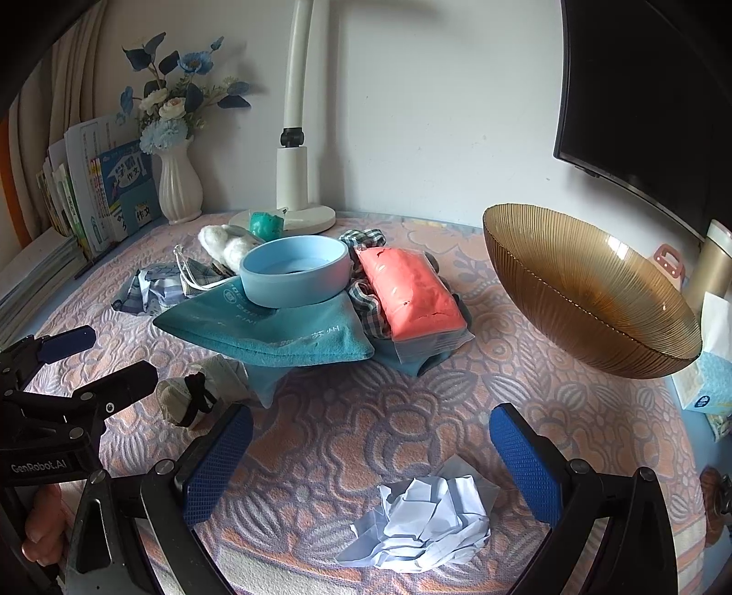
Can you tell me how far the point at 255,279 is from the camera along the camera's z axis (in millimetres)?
143

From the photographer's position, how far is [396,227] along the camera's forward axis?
14.90 inches

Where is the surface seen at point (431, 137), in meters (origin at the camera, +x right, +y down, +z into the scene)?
(0.096, -0.288, 0.359)

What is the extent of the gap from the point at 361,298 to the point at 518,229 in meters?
0.254

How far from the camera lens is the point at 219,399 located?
0.152 m

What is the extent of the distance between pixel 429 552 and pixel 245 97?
1.963 feet

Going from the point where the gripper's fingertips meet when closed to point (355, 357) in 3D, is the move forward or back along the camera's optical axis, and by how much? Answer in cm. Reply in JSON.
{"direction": "back", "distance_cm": 2.1}

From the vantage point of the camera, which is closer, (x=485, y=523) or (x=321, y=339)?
(x=485, y=523)

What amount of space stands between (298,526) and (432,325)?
0.126m

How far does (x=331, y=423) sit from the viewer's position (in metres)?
0.158

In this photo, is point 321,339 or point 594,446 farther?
point 594,446

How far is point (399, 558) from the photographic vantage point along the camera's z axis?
0.082 meters

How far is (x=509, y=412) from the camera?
9.6 centimetres

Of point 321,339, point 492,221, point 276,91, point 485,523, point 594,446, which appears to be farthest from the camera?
point 276,91

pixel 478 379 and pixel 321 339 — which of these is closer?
pixel 321 339

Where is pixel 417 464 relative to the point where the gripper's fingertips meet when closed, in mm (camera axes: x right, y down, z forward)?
(25, 40, 10)

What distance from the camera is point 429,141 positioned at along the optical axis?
0.364 metres

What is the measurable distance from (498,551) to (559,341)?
0.148 meters

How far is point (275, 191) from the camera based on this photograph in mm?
458

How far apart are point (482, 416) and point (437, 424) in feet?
0.104

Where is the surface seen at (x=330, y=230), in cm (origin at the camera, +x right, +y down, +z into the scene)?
(-5.2, -12.6, 36.0)

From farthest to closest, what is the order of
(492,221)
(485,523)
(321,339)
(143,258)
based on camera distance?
(143,258) → (492,221) → (321,339) → (485,523)

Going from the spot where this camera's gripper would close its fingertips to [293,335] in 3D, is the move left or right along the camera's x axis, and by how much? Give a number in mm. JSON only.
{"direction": "left", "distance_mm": 34}

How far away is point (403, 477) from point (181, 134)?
573 millimetres

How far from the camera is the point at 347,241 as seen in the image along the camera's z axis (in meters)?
0.184

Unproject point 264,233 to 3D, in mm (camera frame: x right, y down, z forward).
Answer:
(-116, -101, 286)

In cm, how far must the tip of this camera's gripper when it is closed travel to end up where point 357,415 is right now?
3.9
